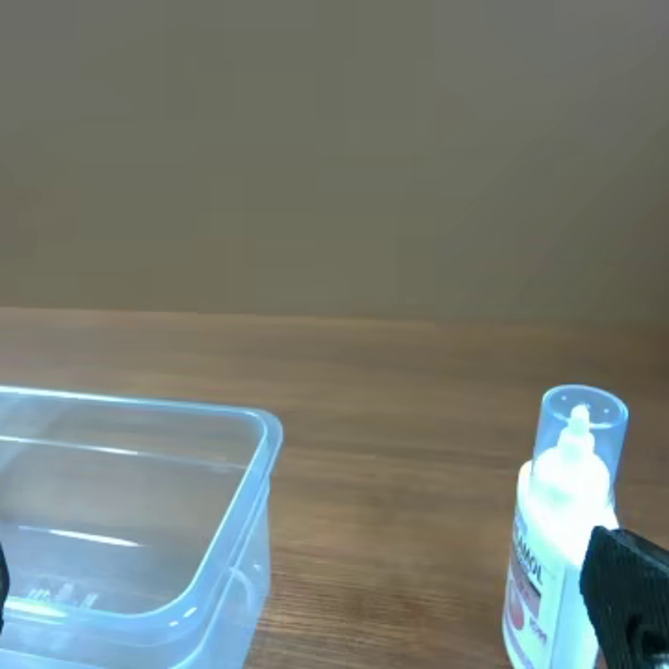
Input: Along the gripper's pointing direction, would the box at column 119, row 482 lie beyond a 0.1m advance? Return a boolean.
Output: true
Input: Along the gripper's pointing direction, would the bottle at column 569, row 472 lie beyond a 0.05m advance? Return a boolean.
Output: true
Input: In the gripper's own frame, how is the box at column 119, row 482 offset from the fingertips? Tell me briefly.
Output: You'd move 0.108m to the left, 0.145m down and 0.199m forward.
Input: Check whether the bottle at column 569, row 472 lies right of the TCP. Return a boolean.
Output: true
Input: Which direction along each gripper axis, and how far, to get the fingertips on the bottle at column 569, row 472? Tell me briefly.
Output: You'd move 0.096m to the right, 0.069m down and 0.110m forward.
